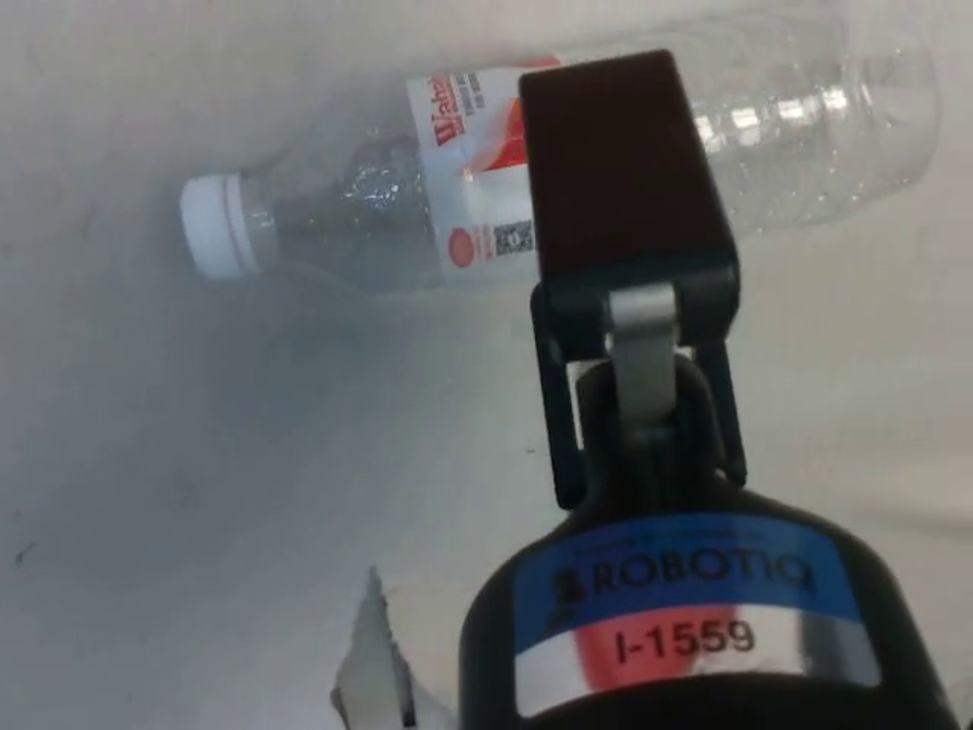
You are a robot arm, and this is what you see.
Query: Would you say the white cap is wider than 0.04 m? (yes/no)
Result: No.
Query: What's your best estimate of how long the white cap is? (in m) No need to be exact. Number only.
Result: 0.03
